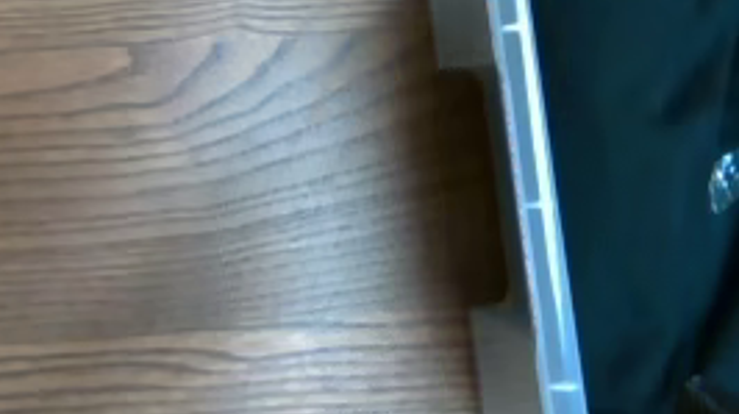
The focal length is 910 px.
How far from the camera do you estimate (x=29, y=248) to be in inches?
14.55

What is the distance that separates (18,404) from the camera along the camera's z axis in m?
0.37

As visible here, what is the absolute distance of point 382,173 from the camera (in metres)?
0.40

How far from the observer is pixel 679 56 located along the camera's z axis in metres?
0.27

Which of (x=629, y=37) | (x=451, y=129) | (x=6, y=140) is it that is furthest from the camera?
(x=451, y=129)

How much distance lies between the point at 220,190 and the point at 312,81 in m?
0.06

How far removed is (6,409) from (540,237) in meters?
0.24

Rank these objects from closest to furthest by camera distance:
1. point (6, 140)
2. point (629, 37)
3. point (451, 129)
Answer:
point (629, 37)
point (6, 140)
point (451, 129)

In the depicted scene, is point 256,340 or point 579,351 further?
point 256,340

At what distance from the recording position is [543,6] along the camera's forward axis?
264 mm

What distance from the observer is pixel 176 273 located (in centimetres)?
38.1

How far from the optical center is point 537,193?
0.864ft

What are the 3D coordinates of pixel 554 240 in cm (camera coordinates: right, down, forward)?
(5.0, 0.8, 26.4)

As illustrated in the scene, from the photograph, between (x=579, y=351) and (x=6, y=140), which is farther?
(x=6, y=140)

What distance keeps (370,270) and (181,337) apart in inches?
3.34

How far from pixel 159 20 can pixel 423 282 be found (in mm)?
159

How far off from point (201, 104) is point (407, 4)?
3.94 inches

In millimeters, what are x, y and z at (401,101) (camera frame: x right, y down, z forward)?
(13, -46, 396)

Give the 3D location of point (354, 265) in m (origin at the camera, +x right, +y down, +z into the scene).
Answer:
(-0.008, 0.024, 0.395)

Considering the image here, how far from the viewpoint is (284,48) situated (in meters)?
0.39

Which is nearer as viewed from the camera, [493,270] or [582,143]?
[582,143]

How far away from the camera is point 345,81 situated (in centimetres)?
39.2

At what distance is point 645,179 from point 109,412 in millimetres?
235
